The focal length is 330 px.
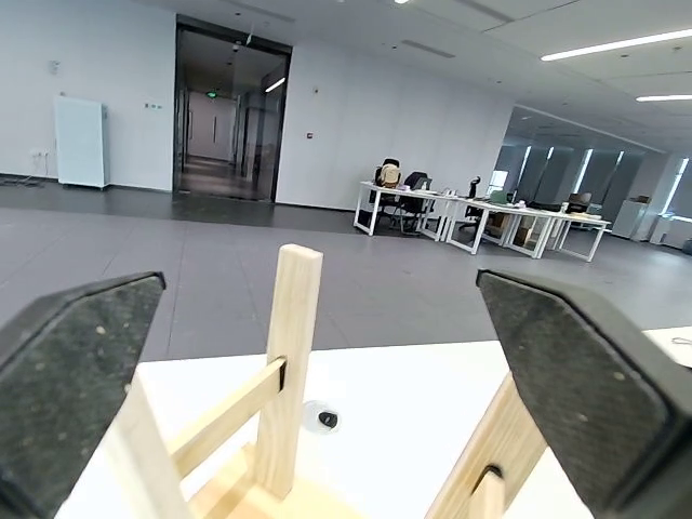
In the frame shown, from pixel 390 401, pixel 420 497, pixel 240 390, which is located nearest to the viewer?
pixel 240 390

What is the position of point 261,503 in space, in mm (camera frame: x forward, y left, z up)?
(271, 65, -192)

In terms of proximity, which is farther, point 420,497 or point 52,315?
point 420,497

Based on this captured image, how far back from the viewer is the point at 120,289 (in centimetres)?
7.6

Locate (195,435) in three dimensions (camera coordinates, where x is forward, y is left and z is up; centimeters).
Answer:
(17.8, 7.8, -8.9)

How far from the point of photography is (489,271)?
0.091 m

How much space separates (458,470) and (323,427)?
239mm

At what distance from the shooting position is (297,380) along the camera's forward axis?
24.0 centimetres

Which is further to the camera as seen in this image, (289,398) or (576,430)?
(289,398)

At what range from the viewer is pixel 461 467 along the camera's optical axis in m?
0.197

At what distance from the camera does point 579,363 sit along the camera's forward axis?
6.0 centimetres

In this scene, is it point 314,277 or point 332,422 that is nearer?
point 314,277

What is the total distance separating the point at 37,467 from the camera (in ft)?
0.177

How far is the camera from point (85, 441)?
0.065 metres

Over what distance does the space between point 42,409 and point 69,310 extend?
0.67 inches

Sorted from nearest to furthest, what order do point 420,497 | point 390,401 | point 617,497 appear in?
1. point 617,497
2. point 420,497
3. point 390,401

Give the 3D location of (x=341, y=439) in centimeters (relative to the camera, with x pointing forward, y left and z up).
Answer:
(39.4, -0.1, -20.3)

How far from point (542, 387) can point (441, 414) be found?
0.446 metres

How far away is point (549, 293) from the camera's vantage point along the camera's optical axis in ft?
0.227

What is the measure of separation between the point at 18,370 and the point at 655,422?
0.097 metres

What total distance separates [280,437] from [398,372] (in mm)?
323

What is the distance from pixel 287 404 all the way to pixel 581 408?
220 millimetres

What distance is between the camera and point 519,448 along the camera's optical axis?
17.6cm
